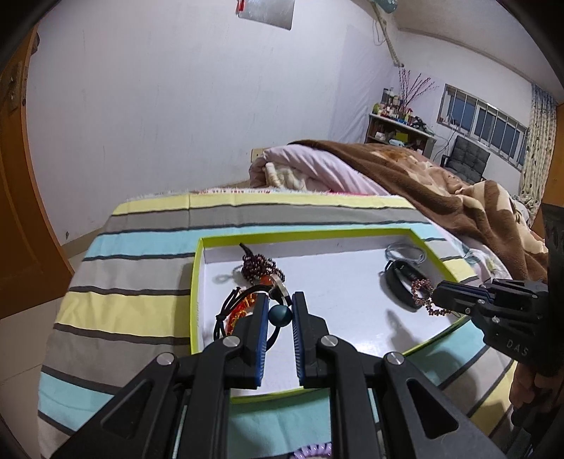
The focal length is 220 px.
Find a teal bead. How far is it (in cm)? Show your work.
Location: (280, 315)
Edges: (271, 324), (288, 307)
Span in the image = sqrt((288 - 271)^2 + (324 - 307)^2) = 24 px
Physical span ≈ 1.3 cm
Distance from the camera = focal length * physical span / span in the image = 220 * 1.3 / 24 = 11.9 cm
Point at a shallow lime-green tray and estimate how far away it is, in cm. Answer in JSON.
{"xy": [196, 283], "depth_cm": 16.7}
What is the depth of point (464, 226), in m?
0.446
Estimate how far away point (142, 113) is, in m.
0.762
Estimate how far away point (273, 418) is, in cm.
11.3
